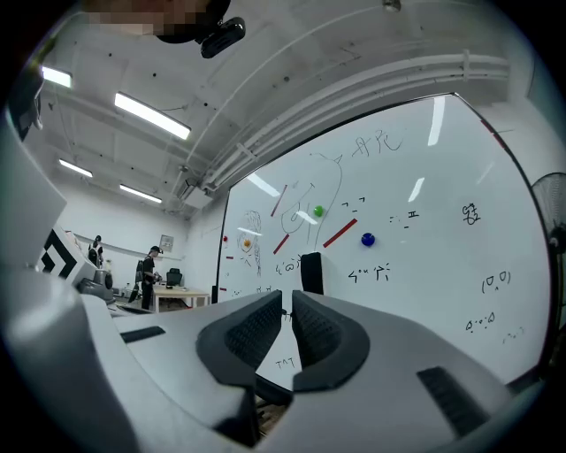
estimated depth of the point at 224,122 (m) ... 1.90
distance from camera to the point at 194,268 (m) ... 3.19
the point at 384,175 z-depth (m) ... 0.28
which farther the point at 169,272 or the point at 207,299 ... point at 169,272
dist the point at 224,149 to the point at 194,268 (m) ... 3.12
